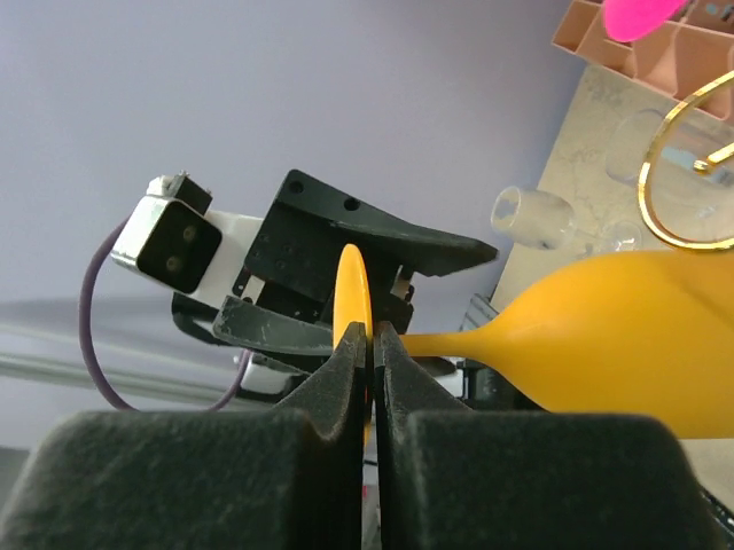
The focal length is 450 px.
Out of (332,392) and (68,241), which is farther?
(68,241)

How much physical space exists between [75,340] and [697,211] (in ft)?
3.247

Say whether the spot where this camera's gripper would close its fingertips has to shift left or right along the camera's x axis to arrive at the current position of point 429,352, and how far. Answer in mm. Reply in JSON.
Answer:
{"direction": "right", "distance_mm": 21}

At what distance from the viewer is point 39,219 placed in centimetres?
73.3

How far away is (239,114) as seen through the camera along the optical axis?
0.717m

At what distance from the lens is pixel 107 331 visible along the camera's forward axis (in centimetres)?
82.2

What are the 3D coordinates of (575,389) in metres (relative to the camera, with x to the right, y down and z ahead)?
(0.073, 0.039, 0.162)

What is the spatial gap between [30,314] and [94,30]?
49.5 cm

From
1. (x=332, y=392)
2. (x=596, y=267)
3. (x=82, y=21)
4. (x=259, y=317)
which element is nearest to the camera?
(x=332, y=392)

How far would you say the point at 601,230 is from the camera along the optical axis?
24.49 inches

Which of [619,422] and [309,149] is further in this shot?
[309,149]

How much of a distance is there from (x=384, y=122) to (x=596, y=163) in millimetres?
336

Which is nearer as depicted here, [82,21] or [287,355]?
[287,355]

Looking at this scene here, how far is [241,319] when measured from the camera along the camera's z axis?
228mm

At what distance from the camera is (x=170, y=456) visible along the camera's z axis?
3.3cm

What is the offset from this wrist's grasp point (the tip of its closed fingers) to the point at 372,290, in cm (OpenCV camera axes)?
(0.0, -1.0, 11.2)

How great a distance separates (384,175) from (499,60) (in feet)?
0.876

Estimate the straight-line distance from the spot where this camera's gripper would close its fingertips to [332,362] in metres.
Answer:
0.047

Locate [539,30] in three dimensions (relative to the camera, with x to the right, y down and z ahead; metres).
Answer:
(0.272, -0.414, 0.734)

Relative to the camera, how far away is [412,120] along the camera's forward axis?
75.3 centimetres

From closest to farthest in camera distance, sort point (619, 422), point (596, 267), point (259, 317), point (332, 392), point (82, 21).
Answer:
point (619, 422)
point (332, 392)
point (596, 267)
point (259, 317)
point (82, 21)

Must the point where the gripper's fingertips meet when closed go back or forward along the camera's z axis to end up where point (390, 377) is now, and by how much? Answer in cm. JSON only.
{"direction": "back", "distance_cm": 5.5}

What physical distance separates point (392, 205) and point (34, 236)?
23.86 inches

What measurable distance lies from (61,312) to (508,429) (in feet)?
3.143

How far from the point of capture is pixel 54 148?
69.7 cm

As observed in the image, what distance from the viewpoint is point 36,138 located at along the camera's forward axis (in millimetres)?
687

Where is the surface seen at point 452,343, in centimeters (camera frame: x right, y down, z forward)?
(2.9, 2.3, 16.9)
